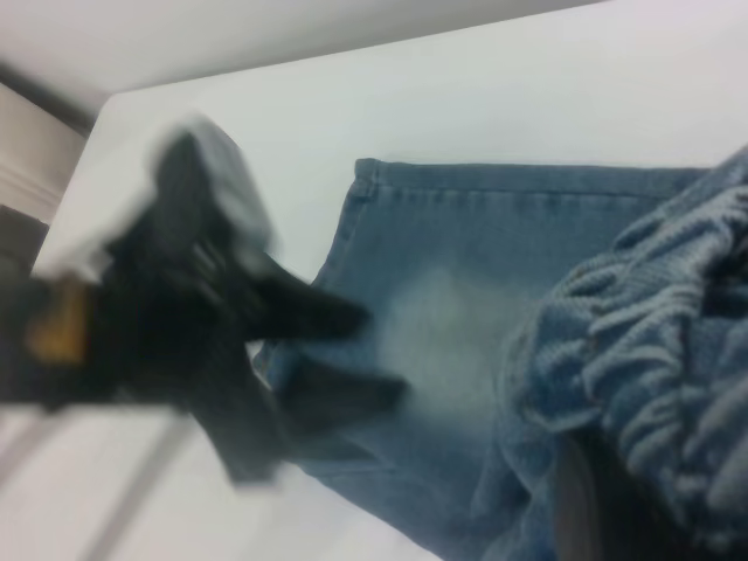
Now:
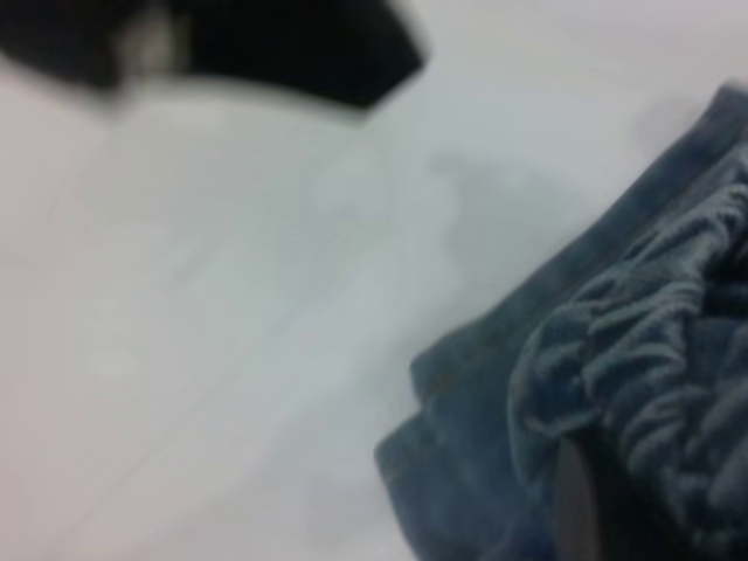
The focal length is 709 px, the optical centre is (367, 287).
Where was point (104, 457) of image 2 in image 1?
[159, 513]
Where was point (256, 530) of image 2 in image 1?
[245, 519]
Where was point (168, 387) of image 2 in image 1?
[186, 457]
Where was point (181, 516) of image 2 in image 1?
[206, 529]
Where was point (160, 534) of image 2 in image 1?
[196, 544]
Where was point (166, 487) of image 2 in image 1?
[195, 516]
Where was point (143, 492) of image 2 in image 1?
[183, 524]
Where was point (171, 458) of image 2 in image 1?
[194, 498]
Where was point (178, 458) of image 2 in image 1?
[198, 497]
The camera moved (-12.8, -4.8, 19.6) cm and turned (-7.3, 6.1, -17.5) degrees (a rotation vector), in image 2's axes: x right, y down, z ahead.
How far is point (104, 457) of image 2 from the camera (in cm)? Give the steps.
Match in image 1: (159, 513)
Lens distortion: small
Without the rotation = (159, 513) rotated by (7.3, -6.1, 17.5) degrees = (35, 341)
Shift in y = 341 - 457 = -116 px
Pixels from centre = 341 - 287 = 54 px
Depth = (focal length * move down - pixels from centre * move ahead) / shift = (709 * (-4.8) - 54 * 19.6) / (-116) = (-3403.2 - 1058.4) / (-116) = -4461.6 / (-116) = 38.5 cm
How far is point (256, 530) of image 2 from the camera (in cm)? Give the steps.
Match in image 1: (245, 519)
Lens distortion: small
Without the rotation = (245, 519) rotated by (7.3, -6.1, 17.5) degrees = (120, 371)
Shift in y = 371 - 530 = -159 px
Pixels from centre = 371 - 287 = 84 px
Depth = (focal length * move down - pixels from centre * move ahead) / shift = (709 * (-4.8) - 84 * 19.6) / (-159) = (-3403.2 - 1646.4) / (-159) = -5049.6 / (-159) = 31.8 cm
